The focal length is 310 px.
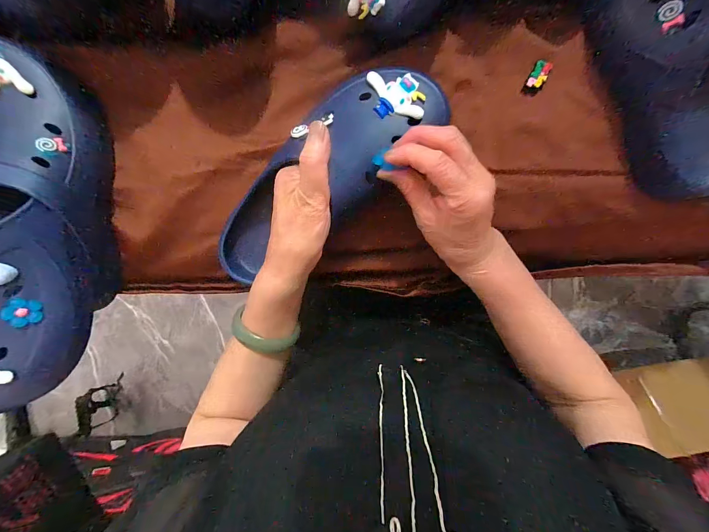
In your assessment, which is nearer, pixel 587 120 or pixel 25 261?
pixel 25 261

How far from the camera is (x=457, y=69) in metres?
0.31

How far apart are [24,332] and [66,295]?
1.60 inches

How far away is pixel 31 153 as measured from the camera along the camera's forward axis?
28.2 cm

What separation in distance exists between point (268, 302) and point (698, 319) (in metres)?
1.32

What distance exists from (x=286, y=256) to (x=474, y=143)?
23.1 centimetres

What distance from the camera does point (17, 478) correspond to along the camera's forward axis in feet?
1.53

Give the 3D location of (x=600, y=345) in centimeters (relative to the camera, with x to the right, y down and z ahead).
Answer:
(76.7, 24.7, 95.6)

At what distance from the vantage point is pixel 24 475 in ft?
1.55

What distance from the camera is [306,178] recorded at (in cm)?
22.4

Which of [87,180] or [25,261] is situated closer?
[25,261]

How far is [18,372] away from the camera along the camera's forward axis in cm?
26.1

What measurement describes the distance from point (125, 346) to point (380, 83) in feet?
3.98

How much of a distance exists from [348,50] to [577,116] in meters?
0.24

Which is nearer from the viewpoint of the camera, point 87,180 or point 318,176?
point 318,176

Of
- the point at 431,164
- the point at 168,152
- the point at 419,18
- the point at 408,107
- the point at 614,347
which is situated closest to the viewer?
the point at 431,164

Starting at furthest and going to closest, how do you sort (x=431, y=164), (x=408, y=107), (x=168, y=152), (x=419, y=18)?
1. (x=168, y=152)
2. (x=419, y=18)
3. (x=408, y=107)
4. (x=431, y=164)

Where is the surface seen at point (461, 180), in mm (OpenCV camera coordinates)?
(77, -62, 221)

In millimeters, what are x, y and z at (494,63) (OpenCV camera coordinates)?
(142, -205, 311)

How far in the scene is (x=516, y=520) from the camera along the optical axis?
8.81 inches

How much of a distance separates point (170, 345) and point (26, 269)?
87.4 cm

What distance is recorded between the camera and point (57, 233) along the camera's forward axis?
282 mm

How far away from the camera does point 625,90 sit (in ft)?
0.94
